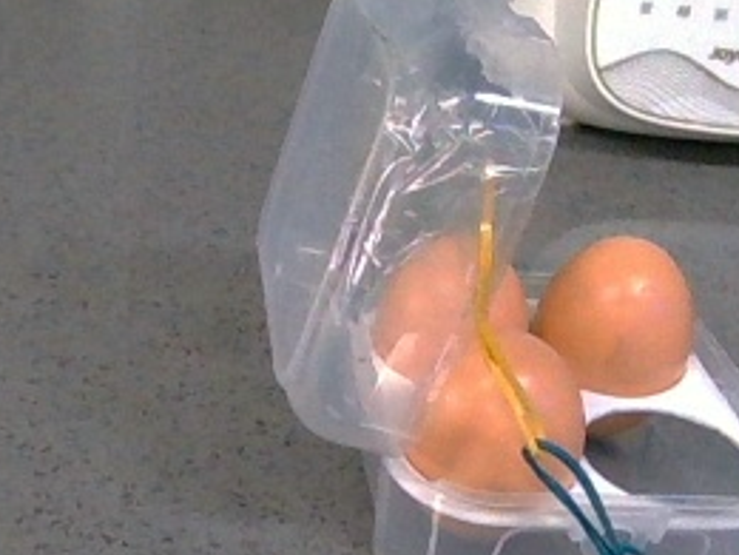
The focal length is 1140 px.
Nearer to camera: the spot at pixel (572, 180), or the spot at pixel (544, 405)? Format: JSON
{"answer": "spot at pixel (544, 405)"}
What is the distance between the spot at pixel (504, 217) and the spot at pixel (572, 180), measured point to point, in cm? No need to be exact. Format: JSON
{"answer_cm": 31}
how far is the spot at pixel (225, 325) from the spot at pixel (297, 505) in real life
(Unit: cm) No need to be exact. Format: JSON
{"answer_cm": 9}
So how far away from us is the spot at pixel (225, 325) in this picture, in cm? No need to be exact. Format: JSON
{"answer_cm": 37}
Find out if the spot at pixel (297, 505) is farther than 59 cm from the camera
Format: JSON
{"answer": false}
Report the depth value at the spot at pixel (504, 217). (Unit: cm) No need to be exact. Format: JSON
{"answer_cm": 21}
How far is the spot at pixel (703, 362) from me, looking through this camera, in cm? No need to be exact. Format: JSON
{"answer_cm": 32}
